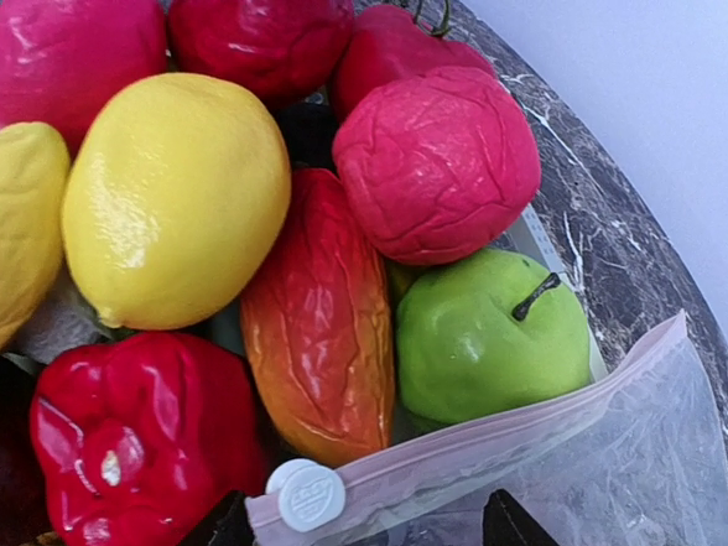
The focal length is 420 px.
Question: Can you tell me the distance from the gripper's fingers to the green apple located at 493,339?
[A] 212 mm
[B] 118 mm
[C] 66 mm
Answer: C

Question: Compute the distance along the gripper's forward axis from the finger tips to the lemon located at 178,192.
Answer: 28 mm

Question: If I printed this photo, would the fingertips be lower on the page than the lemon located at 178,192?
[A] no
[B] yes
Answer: B

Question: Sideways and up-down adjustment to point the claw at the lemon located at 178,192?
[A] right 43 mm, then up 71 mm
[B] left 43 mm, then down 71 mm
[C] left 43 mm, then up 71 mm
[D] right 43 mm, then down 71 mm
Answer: C

